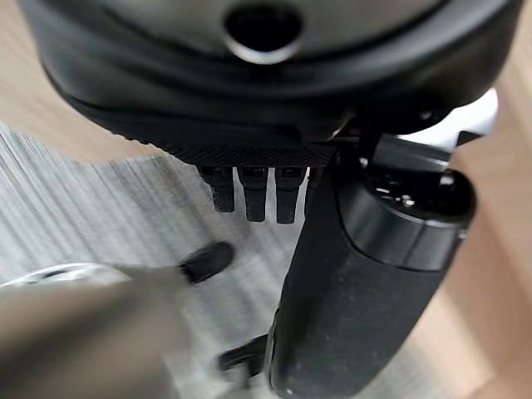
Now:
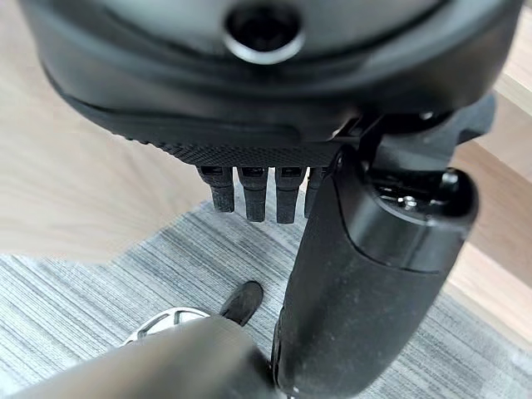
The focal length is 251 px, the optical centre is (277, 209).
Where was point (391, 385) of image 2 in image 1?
hidden
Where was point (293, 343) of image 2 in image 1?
on the gripper
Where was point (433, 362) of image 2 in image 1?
hidden
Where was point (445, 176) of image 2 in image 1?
on the gripper
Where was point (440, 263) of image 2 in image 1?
on the gripper
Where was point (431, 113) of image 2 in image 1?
on the gripper
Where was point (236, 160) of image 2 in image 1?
on the gripper
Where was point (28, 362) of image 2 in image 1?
out of view
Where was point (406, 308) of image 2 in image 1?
on the gripper
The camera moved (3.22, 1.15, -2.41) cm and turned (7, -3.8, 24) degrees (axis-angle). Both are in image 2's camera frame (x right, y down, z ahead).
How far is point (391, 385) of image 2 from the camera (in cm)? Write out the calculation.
In image 1: hidden, so can't triangulate
Depth by eye ≈ 56.7 cm
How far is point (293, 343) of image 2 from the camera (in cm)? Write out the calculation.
In image 1: it moves with the camera, so can't triangulate
Depth by eye ≈ 8.1 cm
